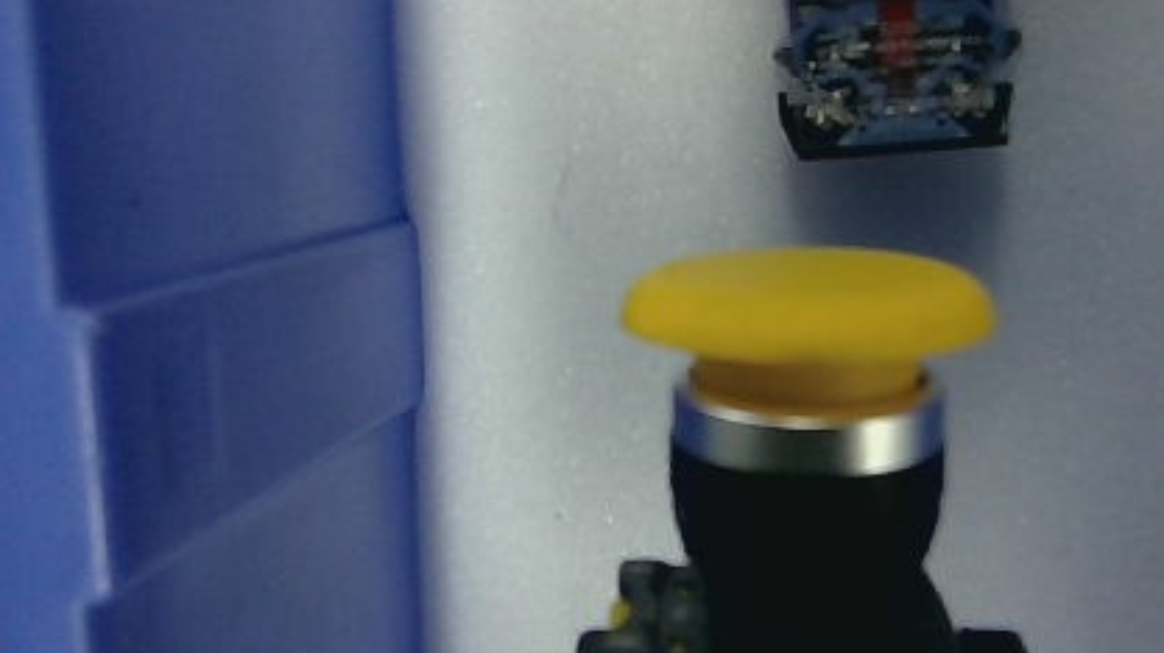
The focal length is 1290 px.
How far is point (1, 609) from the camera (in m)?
0.154
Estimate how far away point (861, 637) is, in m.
0.135
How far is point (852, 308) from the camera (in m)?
0.145
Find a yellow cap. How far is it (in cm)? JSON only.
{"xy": [794, 330], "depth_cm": 14.3}
